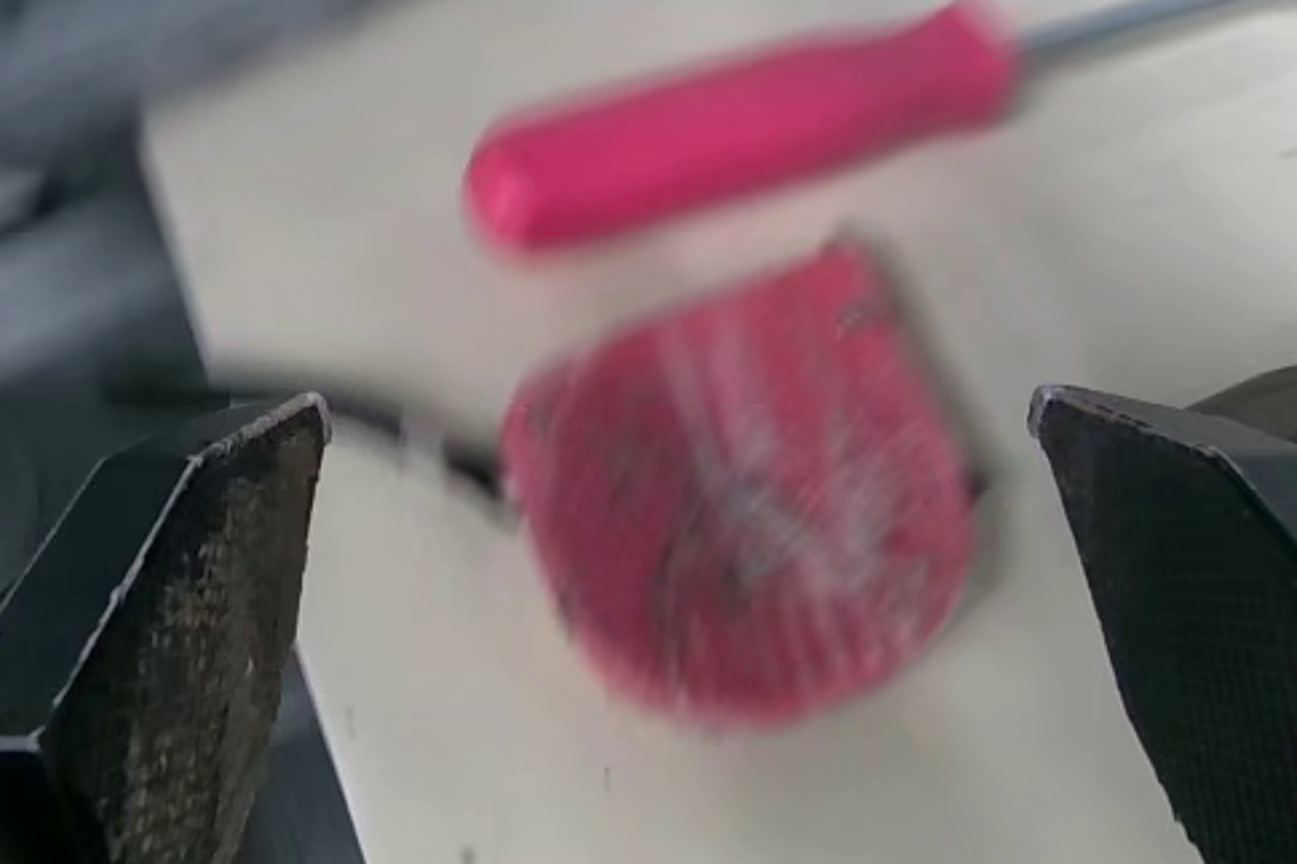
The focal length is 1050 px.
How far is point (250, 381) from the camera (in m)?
0.162
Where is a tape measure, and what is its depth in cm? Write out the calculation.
Location: (758, 482)
Opposite edges: (548, 591), (950, 423)
Size in the image = √((950 - 548)² + (591 - 423)²) = 436 px
Real size ≈ 5.5 cm
Depth = focal length × real size / size in the image = 1050 × 5.5 / 436 = 13.2 cm
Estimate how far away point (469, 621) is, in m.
0.144
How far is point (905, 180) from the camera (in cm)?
16.4
